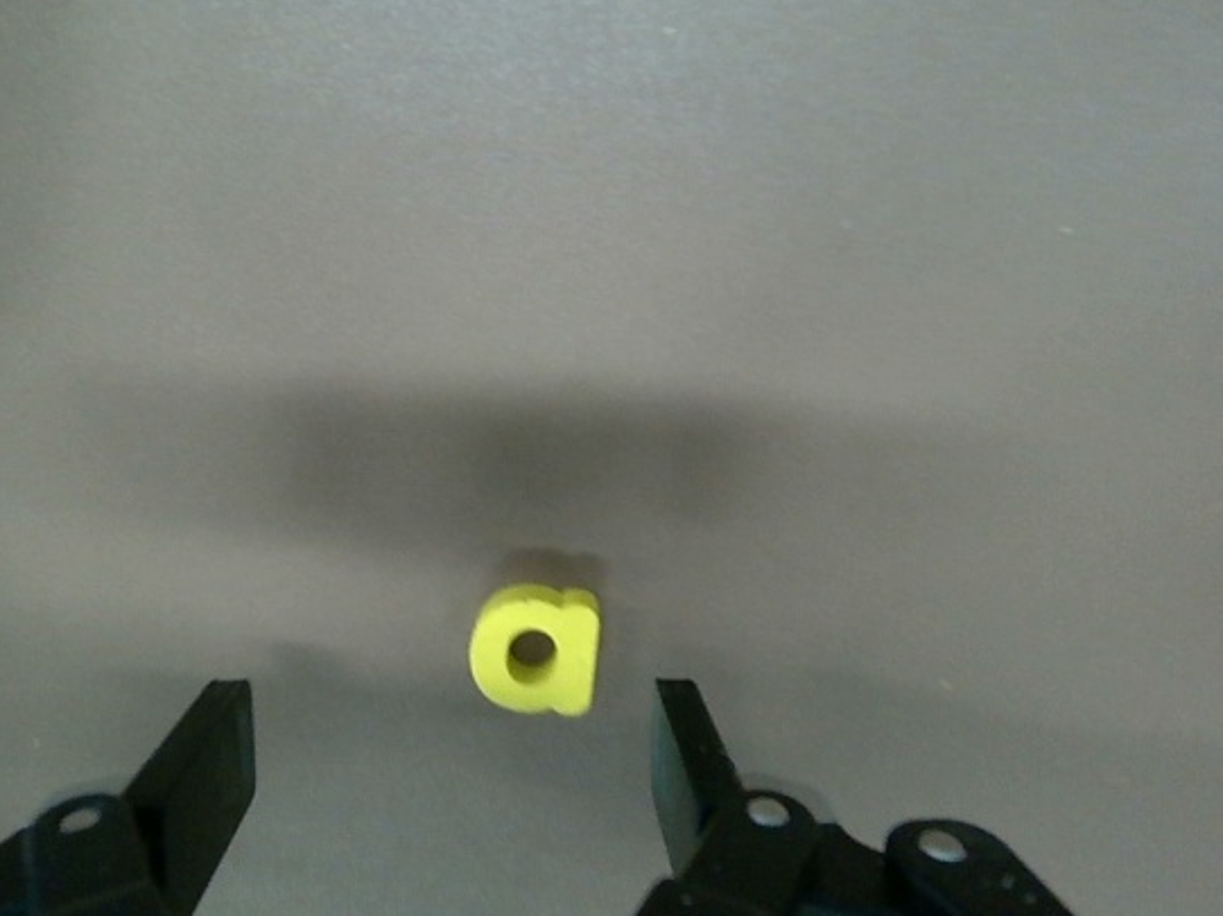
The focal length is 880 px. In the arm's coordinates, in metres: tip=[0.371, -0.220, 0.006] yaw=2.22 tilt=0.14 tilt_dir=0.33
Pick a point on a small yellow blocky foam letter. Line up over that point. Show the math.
Small yellow blocky foam letter: pixel (536, 634)
Where the gripper would land: (460, 662)
Offset right in the image ≈ 0.016 m
Offset up in the image ≈ 0.008 m
Image right, in the arm's axes = (cos(yaw), sin(yaw)) = (cos(2.22), sin(2.22)) = (-0.605, 0.797)
Image up, in the arm's axes = (-sin(yaw), cos(yaw)) = (-0.797, -0.605)
Move = offset right × image right + offset up × image up = 0.016 × (-0.605, 0.797) + 0.008 × (-0.797, -0.605) = (-0.016, 0.008) m
Target = tip + move = (0.371, -0.220) + (-0.016, 0.008) = (0.355, -0.212) m
Length of the move = √((-0.016)² + 0.008²) = 0.018 m
Lined up to begin with (within 0.02 m)? 0.018 < 0.02, so yes
